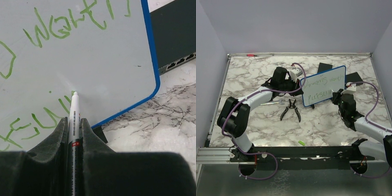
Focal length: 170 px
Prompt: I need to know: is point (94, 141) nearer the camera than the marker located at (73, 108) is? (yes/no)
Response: Yes

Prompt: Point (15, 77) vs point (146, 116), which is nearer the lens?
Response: point (15, 77)

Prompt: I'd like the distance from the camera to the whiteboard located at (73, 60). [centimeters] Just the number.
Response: 16.1

